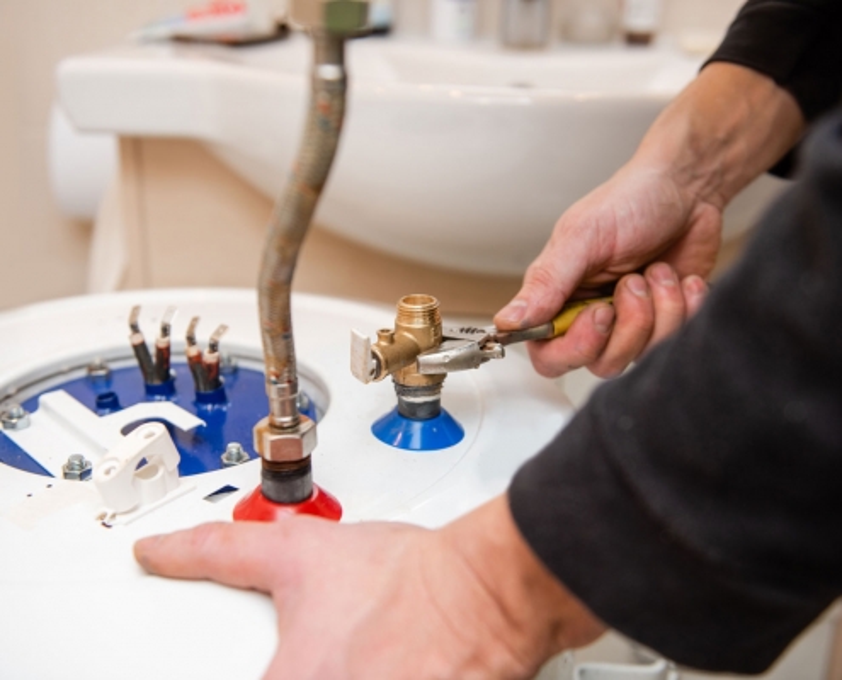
- What's the camera depth reading for the brass valve fitting (cm)? Return JSON.
- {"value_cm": 70.7}
- Camera-to-white plastic clip range (cm)? Return JSON.
- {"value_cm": 65.6}
- The flexible metal hose vs the white sink basin: is the first one nearer the camera? Return JSON.
- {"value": true}
- Let me know the depth of the blue rubber gasket at (419, 432). (in cm) Return JSON.
- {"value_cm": 72.5}
- Estimate the distance between the camera and the chrome fitting nut at (284, 441). (in cm) Return JSON.
- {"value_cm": 62.5}
- How far into the scene is point (225, 230), counting from the camera (cm)? Return JSON.
- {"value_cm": 107.8}
- is the camera less than 97 centimetres away from point (87, 429)
Return JSON.
- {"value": true}
- Is point (585, 310) nearer than 30 centimetres to the camera or not? Return JSON.
- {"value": false}
